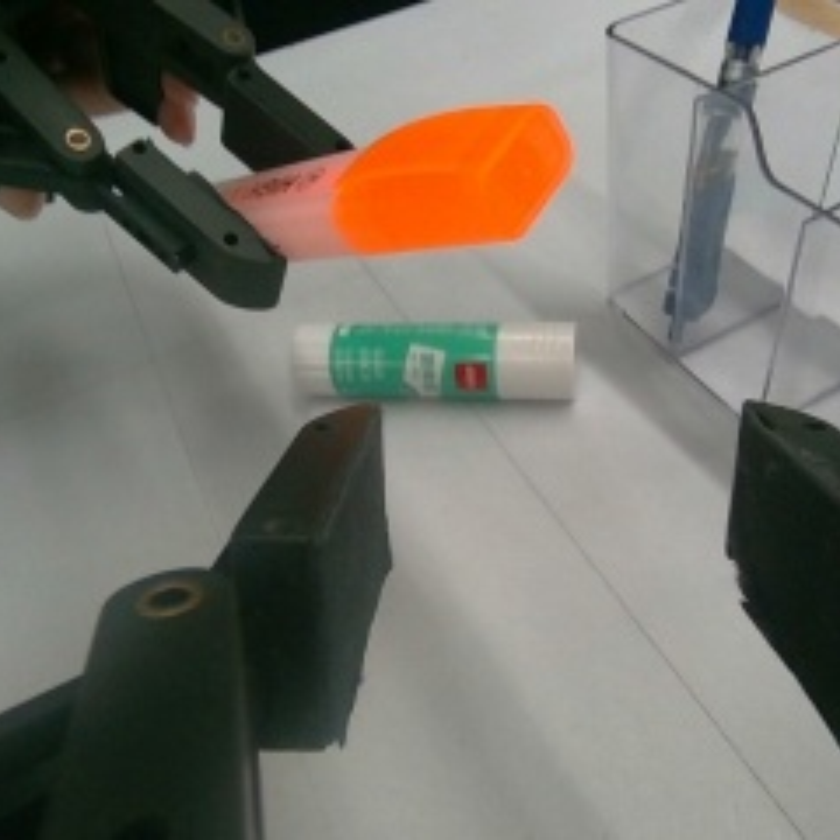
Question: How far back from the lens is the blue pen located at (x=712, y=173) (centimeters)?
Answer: 20.1

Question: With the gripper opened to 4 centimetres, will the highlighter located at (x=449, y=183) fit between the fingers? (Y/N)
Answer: Y

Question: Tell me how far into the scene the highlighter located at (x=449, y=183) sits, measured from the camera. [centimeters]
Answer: 12.2

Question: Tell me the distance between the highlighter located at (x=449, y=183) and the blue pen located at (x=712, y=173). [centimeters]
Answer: 10.6

